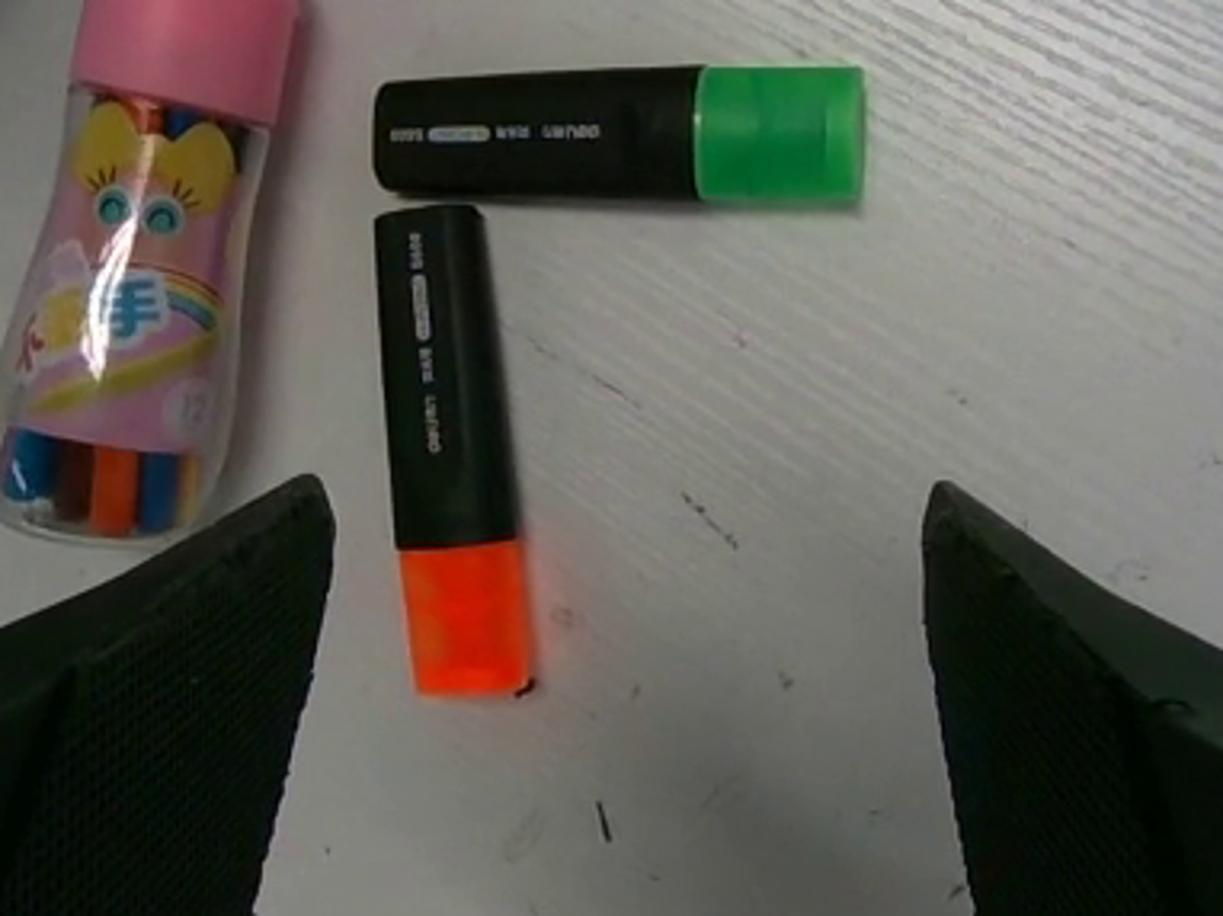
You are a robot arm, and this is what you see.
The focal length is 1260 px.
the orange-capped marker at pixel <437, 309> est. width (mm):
25
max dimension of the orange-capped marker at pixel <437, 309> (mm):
104
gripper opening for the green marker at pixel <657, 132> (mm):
25
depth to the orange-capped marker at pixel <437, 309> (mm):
267
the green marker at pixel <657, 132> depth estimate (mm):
251
